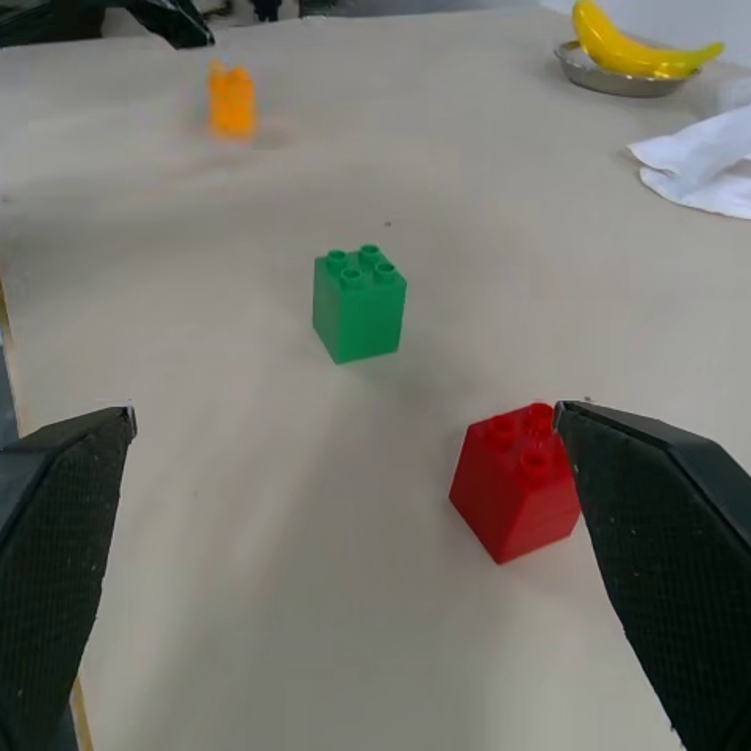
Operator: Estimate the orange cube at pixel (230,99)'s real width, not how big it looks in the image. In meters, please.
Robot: 0.036 m.
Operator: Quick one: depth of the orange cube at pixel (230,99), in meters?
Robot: 0.464 m.
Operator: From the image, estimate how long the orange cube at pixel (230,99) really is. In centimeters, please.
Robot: 5.0 cm.
